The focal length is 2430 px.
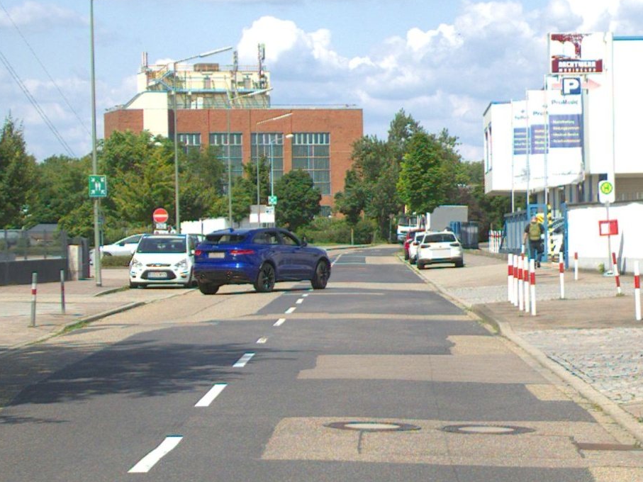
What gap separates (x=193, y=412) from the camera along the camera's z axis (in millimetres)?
21510

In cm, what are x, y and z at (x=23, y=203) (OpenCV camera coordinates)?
(-942, -118, 7700)

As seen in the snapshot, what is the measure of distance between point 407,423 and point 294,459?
10.5 feet

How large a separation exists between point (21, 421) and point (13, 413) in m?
0.99

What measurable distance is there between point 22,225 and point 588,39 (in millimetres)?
19796

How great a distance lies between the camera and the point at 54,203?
78.3 metres

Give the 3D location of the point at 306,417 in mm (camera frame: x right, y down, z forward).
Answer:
(-129, 1481, 20530)

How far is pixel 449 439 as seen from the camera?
18.9 meters

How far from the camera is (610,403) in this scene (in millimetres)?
22696

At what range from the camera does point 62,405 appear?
2293cm

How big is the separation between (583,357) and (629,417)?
9.49m

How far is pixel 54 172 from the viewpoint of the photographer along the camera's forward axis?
257 feet

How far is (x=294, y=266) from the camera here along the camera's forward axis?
62337mm

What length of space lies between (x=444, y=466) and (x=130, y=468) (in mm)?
2154

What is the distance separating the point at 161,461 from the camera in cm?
1687

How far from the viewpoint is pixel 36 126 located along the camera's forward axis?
77866mm

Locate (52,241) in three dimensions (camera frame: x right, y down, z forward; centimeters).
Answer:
(-787, 0, 7138)
